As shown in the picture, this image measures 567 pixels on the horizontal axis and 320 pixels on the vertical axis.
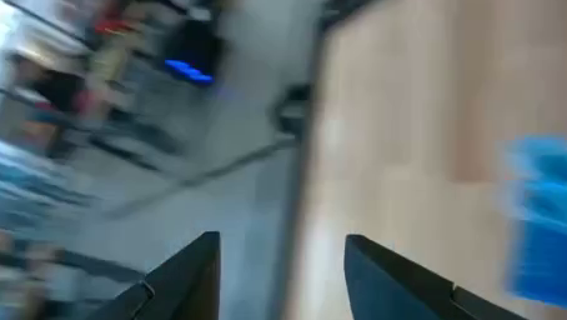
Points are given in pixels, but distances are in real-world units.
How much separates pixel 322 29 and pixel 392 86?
0.28 m

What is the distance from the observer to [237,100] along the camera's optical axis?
3.53 meters

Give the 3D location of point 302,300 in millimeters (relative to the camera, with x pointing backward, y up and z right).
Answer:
(-556, -196, 26)

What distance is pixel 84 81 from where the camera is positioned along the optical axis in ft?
12.99

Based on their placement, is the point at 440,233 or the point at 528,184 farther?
the point at 440,233

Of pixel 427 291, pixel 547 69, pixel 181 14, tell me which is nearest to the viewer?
pixel 427 291

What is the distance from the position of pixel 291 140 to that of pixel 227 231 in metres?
2.11

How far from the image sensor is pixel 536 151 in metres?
0.33

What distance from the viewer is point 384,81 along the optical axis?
625mm

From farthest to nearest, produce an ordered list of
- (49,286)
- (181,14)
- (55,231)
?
1. (181,14)
2. (55,231)
3. (49,286)

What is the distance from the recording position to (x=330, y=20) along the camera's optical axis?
80.7 cm

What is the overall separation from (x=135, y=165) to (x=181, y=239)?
1590mm

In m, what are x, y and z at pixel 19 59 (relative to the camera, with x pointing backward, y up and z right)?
(-3.706, 0.967, -2.527)

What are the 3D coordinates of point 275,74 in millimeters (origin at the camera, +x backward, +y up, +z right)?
(-3184, 656, -72)

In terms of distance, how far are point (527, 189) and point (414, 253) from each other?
15.8cm

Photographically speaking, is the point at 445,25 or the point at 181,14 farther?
the point at 181,14

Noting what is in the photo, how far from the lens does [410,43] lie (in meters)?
0.62

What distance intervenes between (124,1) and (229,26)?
3.657ft

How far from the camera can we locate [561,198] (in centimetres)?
31.5

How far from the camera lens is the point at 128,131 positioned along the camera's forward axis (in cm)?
416.3

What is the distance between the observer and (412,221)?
0.48 metres

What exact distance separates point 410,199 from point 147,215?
12.674 feet

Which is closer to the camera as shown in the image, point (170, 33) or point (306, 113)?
point (306, 113)
